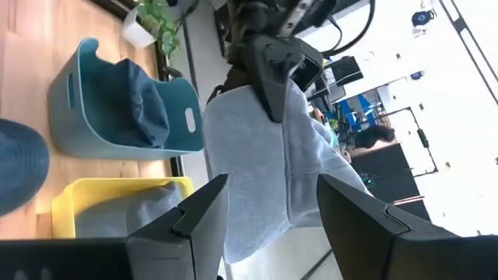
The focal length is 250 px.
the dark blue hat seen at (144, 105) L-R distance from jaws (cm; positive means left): +20.8
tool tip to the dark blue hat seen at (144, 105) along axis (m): 0.345
